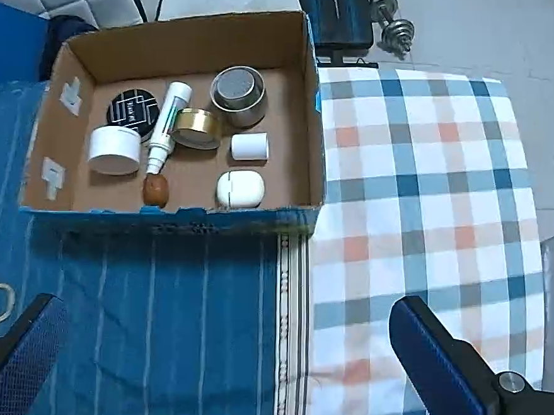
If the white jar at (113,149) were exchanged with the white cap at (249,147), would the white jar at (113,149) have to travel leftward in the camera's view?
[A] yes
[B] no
[B] no
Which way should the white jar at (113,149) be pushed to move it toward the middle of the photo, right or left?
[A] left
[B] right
[B] right
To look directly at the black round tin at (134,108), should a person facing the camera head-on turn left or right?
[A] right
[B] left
[A] right
